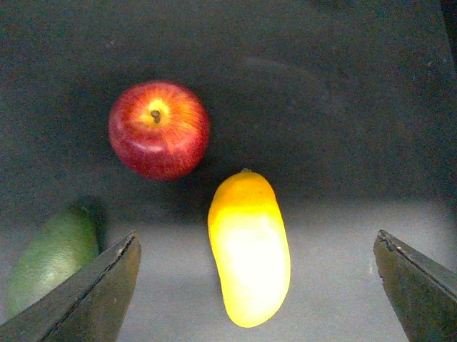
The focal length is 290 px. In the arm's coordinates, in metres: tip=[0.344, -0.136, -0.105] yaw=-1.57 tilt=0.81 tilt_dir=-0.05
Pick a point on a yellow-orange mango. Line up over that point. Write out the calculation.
Yellow-orange mango: at (250, 250)
Spot straight below the gripper: (230, 247)
Error right in the image ~ 0.015 m
Error up in the image ~ -0.001 m
Image right, in the arm's axes = (cos(yaw), sin(yaw)) = (cos(-1.57), sin(-1.57)) = (0.001, -1.000)
Image up, in the arm's axes = (-sin(yaw), cos(yaw)) = (1.000, 0.001)
Move = error right * image right + error up * image up = 0.015 * (0.001, -1.000) + (-0.001) * (1.000, 0.001) = (-0.001, -0.015) m
New position = tip + move = (0.344, -0.136) + (-0.001, -0.015) = (0.343, -0.151) m
Distance to move = sqrt((-0.001)**2 + (-0.015)**2) = 0.015 m
Lined up before the move (within 0.02 m)? 0.015 < 0.02, so yes
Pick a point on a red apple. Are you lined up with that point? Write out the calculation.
Red apple: at (158, 129)
Spot straight below the gripper: (230, 247)
Error right in the image ~ -0.056 m
Error up in the image ~ 0.086 m
Image right, in the arm's axes = (cos(yaw), sin(yaw)) = (cos(-1.57), sin(-1.57)) = (0.001, -1.000)
Image up, in the arm's axes = (-sin(yaw), cos(yaw)) = (1.000, 0.001)
Move = error right * image right + error up * image up = -0.056 * (0.001, -1.000) + 0.086 * (1.000, 0.001) = (0.086, 0.056) m
New position = tip + move = (0.344, -0.136) + (0.086, 0.056) = (0.430, -0.080) m
Distance to move = sqrt(0.086**2 + 0.056**2) = 0.103 m
Lined up (within 0.02 m)? 0.103 >= 0.02, so no
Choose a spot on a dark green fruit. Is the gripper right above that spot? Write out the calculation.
Dark green fruit: at (51, 256)
Spot straight below the gripper: (230, 247)
Error right in the image ~ -0.124 m
Error up in the image ~ -0.008 m
Image right, in the arm's axes = (cos(yaw), sin(yaw)) = (cos(-1.57), sin(-1.57)) = (0.001, -1.000)
Image up, in the arm's axes = (-sin(yaw), cos(yaw)) = (1.000, 0.001)
Move = error right * image right + error up * image up = -0.124 * (0.001, -1.000) + (-0.008) * (1.000, 0.001) = (-0.008, 0.124) m
New position = tip + move = (0.344, -0.136) + (-0.008, 0.124) = (0.336, -0.012) m
Distance to move = sqrt((-0.008)**2 + 0.124**2) = 0.124 m
Lined up (within 0.02 m)? 0.124 >= 0.02, so no
